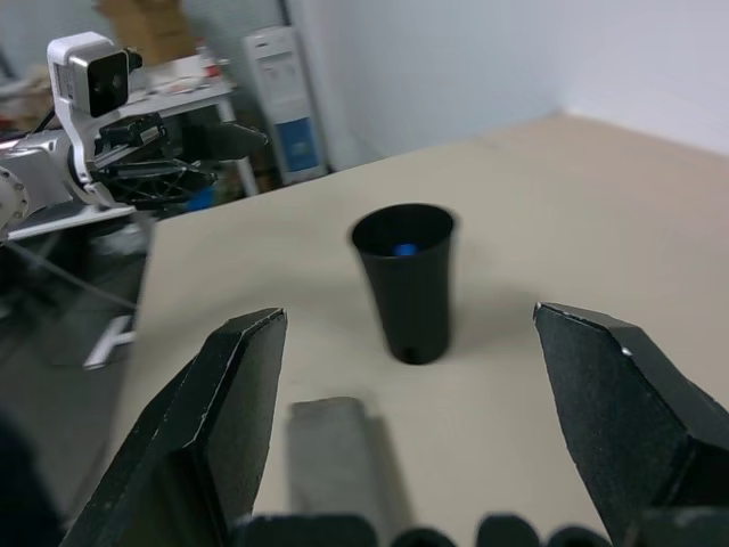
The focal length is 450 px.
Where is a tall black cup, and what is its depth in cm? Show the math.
Location: (401, 242)
Edge pixels: (396, 358), (404, 205)
Size in pixels = √((404 − 396)² + (358 − 205)²) = 153 px
Actual size ≈ 12.3 cm
Depth = focal length × actual size / size in pixels = 450 × 12.3 / 153 = 36.2 cm
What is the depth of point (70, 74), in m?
0.309
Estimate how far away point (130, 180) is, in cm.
33.6
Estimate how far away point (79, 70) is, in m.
0.304
